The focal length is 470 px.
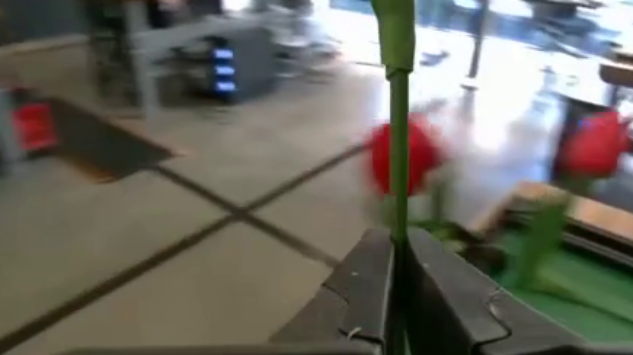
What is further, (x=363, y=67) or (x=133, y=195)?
(x=363, y=67)

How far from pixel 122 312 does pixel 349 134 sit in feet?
5.96

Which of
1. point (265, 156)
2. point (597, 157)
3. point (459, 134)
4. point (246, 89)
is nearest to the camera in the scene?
point (597, 157)

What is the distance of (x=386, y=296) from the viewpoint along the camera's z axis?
0.234 ft

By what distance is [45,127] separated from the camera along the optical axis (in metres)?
2.63

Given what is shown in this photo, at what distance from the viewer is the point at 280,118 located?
3306mm

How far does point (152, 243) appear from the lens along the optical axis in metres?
2.06

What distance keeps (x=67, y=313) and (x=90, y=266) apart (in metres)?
0.24

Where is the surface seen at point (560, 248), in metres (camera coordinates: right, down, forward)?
(0.377, 0.109, 0.698)

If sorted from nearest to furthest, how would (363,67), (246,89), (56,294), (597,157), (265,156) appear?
(597,157) < (56,294) < (265,156) < (246,89) < (363,67)

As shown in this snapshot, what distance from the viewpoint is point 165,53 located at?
3.42m

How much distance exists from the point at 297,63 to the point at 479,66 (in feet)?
5.33

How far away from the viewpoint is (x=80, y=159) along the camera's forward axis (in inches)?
106.87

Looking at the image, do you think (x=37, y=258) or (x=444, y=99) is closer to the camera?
(x=37, y=258)

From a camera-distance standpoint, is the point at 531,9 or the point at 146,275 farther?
the point at 531,9

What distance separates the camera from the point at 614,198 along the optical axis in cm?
226.9

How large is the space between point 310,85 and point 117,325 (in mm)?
2679

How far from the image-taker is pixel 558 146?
2488 millimetres

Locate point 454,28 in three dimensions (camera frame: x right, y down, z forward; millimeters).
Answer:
(1249, -1345, 4135)

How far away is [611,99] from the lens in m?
1.84

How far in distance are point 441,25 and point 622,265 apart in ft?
12.89

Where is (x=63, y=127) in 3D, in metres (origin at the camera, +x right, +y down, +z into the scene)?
(-1.589, -0.319, 3.089)

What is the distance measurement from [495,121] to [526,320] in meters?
3.58
